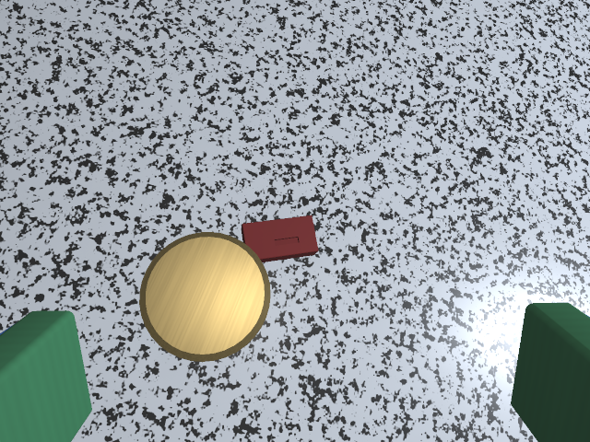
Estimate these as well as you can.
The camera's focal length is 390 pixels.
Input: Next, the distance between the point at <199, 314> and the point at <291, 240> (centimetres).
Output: Around 13.3 centimeters.
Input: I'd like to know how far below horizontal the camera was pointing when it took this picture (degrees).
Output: Around 71 degrees.
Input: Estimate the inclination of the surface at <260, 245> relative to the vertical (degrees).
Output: Around 90 degrees.
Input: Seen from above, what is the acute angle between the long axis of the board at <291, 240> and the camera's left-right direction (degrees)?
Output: Around 10 degrees.
